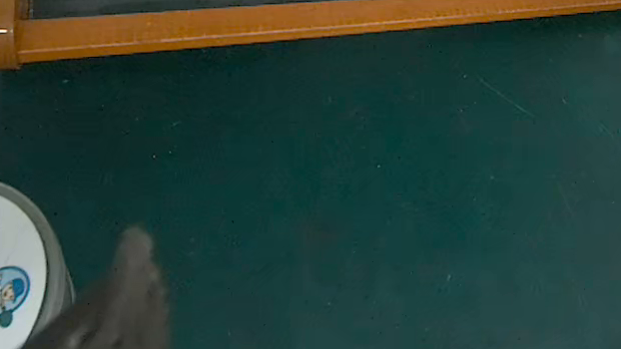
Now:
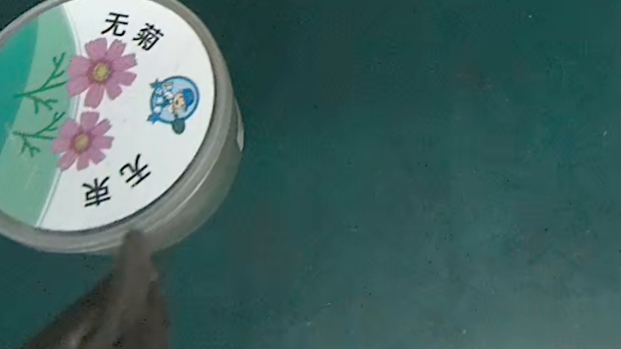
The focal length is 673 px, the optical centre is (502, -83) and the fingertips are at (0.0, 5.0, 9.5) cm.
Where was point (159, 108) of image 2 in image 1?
out of view
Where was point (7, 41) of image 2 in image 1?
out of view
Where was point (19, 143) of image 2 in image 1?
out of view
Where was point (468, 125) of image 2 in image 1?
[314, 282]
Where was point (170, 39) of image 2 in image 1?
[2, 228]
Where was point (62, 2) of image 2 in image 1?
out of view
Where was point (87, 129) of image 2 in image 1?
out of view
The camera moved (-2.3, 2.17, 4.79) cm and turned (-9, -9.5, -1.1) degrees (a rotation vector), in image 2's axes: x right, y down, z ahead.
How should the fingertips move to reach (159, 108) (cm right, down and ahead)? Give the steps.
Match in image 1: out of view, so can't triangulate
Depth ≈ 23.2 cm
Right of the camera ≈ -11.8 cm
Down from the camera ≈ 6.2 cm
From the fingertips = (right, down, depth) - fingertips = (-11.8, 6.2, 23.2) - (0.0, 5.0, 9.5) = (-11.8, 1.2, 13.7) cm
Between the fingers? no
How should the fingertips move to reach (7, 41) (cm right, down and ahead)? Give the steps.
Match in image 1: out of view, so can't triangulate
Depth ≈ 23.0 cm
Right of the camera ≈ -16.9 cm
Down from the camera ≈ 4.0 cm
From the fingertips = (right, down, depth) - fingertips = (-16.9, 4.0, 23.0) - (0.0, 5.0, 9.5) = (-16.9, -1.0, 13.5) cm
Between the fingers? no
